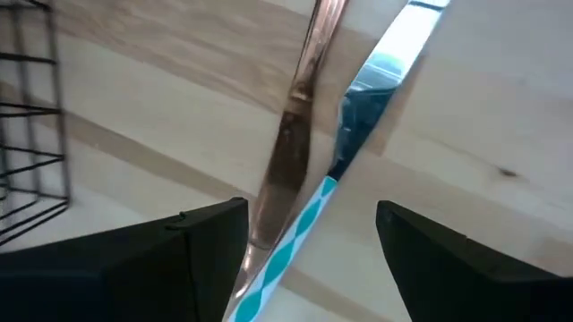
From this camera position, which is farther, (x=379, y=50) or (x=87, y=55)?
(x=87, y=55)

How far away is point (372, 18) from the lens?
0.381 ft

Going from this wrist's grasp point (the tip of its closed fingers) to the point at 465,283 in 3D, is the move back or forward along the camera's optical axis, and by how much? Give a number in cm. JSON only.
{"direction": "back", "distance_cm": 4.8}

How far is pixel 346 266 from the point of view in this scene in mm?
141

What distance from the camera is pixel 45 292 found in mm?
35

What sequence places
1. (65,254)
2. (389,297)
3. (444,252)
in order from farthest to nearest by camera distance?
(389,297)
(444,252)
(65,254)

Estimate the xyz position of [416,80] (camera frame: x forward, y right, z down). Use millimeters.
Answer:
(117, 52, -33)

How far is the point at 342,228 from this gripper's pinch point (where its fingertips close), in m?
0.035

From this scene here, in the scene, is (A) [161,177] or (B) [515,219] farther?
(A) [161,177]

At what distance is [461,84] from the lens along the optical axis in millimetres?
113

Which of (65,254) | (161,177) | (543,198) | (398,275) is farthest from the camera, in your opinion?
(161,177)

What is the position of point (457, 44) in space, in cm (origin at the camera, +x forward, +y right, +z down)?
(11.0, 6.5, -4.6)

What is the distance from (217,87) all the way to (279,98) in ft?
0.105

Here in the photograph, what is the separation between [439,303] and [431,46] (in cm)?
9.2

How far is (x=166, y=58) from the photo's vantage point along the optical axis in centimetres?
14.4

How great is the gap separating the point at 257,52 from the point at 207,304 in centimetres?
10.5

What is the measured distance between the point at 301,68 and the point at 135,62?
88 millimetres

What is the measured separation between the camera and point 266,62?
0.131 metres

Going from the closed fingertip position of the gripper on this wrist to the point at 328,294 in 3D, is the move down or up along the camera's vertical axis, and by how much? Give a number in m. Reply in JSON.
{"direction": "down", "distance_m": 0.049}

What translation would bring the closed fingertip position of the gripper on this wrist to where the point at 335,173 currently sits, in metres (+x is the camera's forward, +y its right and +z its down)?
(0.024, 0.012, -0.014)

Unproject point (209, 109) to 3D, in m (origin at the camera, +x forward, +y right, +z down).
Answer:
(0.144, -0.038, -0.027)

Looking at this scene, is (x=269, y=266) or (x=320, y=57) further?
(x=269, y=266)

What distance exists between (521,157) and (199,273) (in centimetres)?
12.4

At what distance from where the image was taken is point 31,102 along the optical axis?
0.173 m

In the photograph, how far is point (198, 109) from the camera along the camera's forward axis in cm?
14.5

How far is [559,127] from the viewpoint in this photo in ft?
0.352

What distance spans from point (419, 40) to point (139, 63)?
0.436 ft
